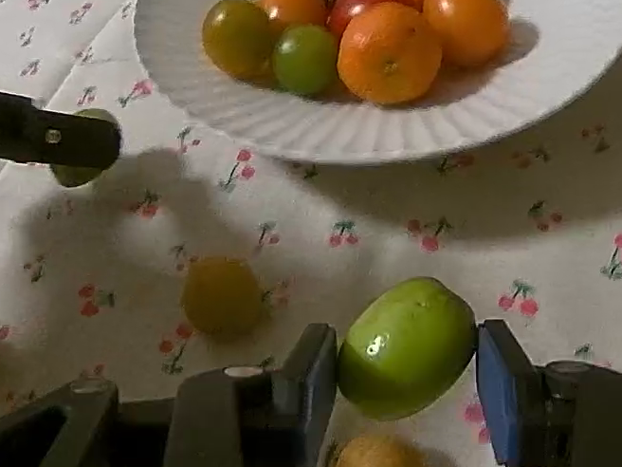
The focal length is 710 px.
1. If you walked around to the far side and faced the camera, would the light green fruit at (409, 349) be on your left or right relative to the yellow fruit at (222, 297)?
Left
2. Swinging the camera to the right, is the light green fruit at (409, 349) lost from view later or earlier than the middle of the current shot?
Later
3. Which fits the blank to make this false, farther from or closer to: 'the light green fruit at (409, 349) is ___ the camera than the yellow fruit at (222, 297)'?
Farther from
